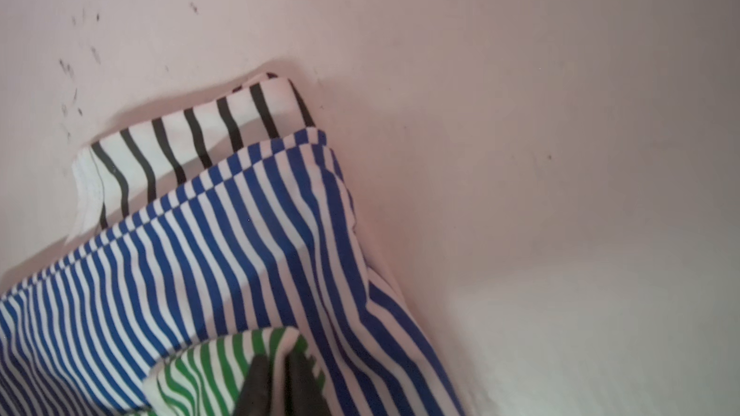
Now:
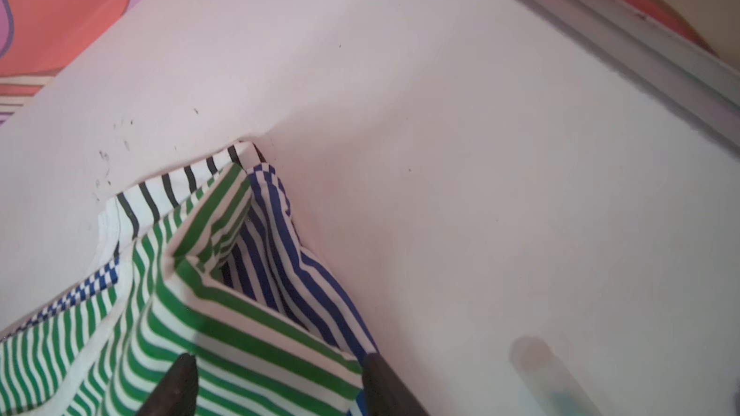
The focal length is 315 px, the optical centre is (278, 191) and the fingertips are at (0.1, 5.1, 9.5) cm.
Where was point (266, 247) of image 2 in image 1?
[317, 273]
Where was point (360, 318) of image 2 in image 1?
[449, 384]
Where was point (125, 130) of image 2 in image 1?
[91, 30]
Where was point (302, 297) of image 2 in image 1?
[369, 352]
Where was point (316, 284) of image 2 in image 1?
[390, 336]
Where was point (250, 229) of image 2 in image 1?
[293, 239]
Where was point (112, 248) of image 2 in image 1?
[98, 211]
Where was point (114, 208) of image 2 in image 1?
[90, 162]
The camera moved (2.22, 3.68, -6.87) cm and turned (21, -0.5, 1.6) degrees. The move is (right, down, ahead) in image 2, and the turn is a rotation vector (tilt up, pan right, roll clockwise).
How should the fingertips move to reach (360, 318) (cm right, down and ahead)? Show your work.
In image 1: (449, 384)
Lens distortion: small
Corrected for the turn = (449, 384) rotated by (-21, 0.5, -1.6) degrees = (531, 595)
Parallax in y = 595 − 318 = 277 px
Pixels from centre = 595 − 191 = 404 px
Depth = (focal length × move down − pixels from centre × move ahead) ÷ parallax = (315 × 3.68 − 404 × (-6.87)) ÷ 277 = (1159.2 − (-2775.48)) ÷ 277 = 3934.68 ÷ 277 = 14.2 cm
Right of the camera ≈ 3.7 cm
Down from the camera ≈ 5.3 cm
From the fingertips = (right, down, depth) − fingertips = (3.7, 5.3, 14.2) − (0.1, 5.1, 9.5) = (3.6, 0.2, 4.7) cm
Between the fingers? no
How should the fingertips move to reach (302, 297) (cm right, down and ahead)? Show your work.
In image 1: (369, 352)
Lens distortion: small
Corrected for the turn = (369, 352) rotated by (-21, 0.5, -1.6) degrees = (411, 539)
Parallax in y = 539 − 297 = 242 px
Pixels from centre = 539 − 191 = 348 px
Depth = (focal length × move down − pixels from centre × move ahead) ÷ parallax = (315 × 3.68 − 348 × (-6.87)) ÷ 242 = (1159.2 − (-2390.76)) ÷ 242 = 3549.96 ÷ 242 = 14.7 cm
Right of the camera ≈ 1.1 cm
Down from the camera ≈ 4.6 cm
From the fingertips = (right, down, depth) − fingertips = (1.1, 4.6, 14.7) − (0.1, 5.1, 9.5) = (1.0, -0.5, 5.2) cm
Between the fingers? no
